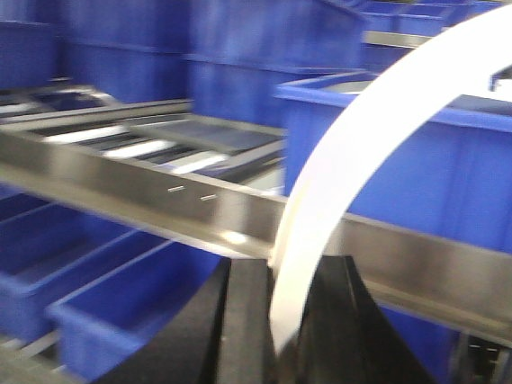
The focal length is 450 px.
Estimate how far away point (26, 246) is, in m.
1.358
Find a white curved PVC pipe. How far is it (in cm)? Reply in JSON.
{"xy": [435, 74], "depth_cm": 9.0}
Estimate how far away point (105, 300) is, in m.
1.104
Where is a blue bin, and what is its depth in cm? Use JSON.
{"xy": [27, 42], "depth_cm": 118.4}
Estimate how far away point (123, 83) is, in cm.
123.5
